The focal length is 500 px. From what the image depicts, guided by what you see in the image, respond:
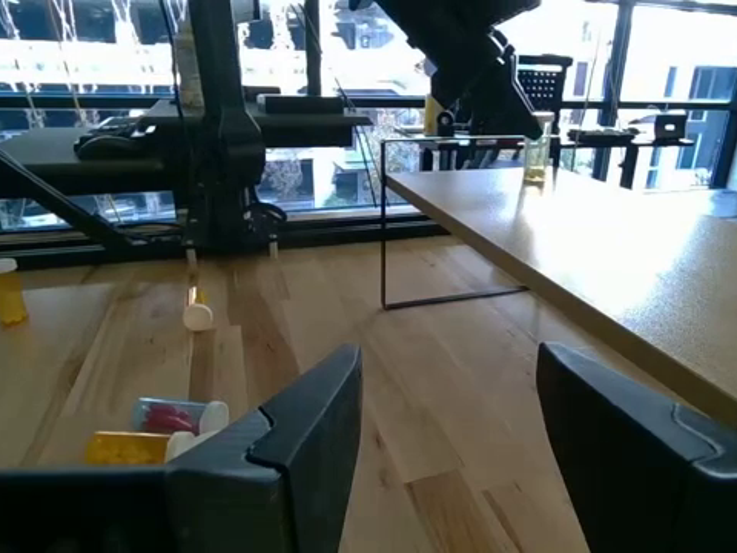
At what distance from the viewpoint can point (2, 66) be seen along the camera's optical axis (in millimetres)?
2883

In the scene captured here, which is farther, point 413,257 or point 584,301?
point 413,257

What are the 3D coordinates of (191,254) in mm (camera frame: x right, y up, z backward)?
(-225, 29, -658)

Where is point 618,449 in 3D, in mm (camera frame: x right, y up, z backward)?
(37, -26, -71)

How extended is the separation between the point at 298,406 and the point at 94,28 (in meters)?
3.486

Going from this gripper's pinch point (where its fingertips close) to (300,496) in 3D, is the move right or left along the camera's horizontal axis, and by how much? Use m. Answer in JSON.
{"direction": "left", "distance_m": 0.028}

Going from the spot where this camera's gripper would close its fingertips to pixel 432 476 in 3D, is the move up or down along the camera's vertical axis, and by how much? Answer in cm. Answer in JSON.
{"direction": "down", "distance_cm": 11.1}

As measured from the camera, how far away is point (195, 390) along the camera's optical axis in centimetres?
40.7

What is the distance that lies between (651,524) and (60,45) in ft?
11.728

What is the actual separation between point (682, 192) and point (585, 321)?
497.1cm

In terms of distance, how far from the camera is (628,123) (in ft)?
8.673

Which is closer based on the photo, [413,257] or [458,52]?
[458,52]

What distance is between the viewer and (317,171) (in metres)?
3.021

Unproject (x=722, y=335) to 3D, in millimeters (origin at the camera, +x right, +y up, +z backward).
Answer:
(143, -24, -188)

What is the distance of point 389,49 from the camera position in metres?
3.325

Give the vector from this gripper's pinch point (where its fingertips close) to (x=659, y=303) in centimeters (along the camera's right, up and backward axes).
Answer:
(11.3, 0.6, -10.8)

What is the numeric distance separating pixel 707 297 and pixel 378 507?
0.213 m

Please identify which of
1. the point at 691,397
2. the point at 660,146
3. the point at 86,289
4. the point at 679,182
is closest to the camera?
the point at 691,397

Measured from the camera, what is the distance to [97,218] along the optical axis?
64.7cm

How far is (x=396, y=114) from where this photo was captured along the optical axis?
350.4cm

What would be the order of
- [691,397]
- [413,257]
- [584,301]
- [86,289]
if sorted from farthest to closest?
[413,257], [86,289], [584,301], [691,397]

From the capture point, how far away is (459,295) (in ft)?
1.889

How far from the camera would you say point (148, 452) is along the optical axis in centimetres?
32.1

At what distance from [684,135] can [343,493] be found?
300.4 centimetres

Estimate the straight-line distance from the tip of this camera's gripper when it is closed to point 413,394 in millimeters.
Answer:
302

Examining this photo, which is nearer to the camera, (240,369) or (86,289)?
(240,369)

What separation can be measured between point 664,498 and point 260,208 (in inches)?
27.99
